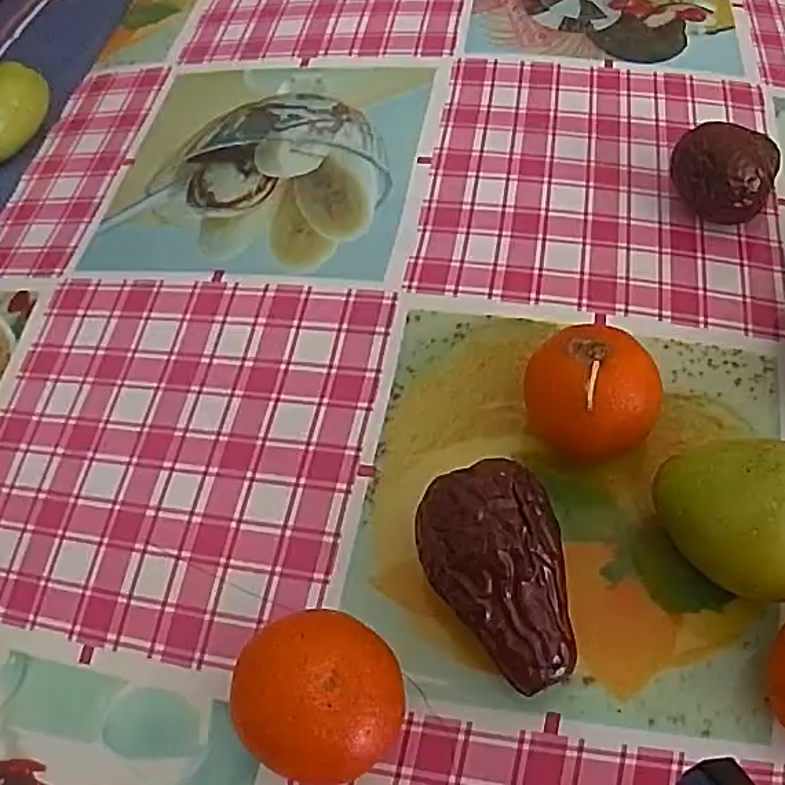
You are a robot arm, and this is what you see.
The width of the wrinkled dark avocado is 1.2 in.
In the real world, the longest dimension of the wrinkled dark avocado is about 2.1 in.
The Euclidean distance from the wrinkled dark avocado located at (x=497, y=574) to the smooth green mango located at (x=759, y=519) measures 2.4 in.
